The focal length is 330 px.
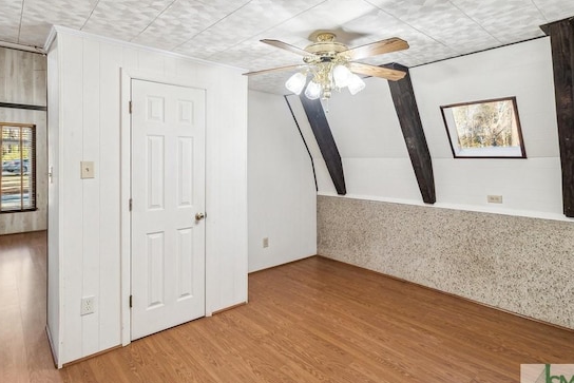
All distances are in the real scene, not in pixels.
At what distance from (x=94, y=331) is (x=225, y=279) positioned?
3.77 ft

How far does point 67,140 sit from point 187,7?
126 centimetres

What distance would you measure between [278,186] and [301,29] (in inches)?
102

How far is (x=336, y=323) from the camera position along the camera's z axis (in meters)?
3.05

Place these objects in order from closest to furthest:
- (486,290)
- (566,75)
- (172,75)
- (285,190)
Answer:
1. (566,75)
2. (172,75)
3. (486,290)
4. (285,190)

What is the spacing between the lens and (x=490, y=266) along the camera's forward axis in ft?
11.1

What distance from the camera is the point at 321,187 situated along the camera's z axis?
16.8ft

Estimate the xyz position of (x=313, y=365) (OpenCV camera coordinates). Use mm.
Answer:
(194, 1251, 2419)

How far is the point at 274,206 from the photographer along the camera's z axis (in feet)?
15.1

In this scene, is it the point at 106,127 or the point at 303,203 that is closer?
the point at 106,127

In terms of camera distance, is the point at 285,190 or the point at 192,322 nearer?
the point at 192,322

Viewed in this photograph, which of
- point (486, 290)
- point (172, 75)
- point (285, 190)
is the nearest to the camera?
point (172, 75)

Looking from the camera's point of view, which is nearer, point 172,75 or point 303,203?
point 172,75

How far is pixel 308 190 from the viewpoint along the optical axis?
5060 mm

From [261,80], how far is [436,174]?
223cm

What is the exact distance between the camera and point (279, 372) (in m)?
2.34

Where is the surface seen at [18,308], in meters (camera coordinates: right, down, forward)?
(-2.58, 1.12, 3.26)

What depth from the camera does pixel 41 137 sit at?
20.7 ft

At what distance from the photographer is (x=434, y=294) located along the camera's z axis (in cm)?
373

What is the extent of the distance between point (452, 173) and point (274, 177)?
2197mm

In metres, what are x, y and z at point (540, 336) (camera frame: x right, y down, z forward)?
(2.15, 1.22, 2.82)

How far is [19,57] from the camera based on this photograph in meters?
5.75

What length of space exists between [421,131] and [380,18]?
1659 millimetres
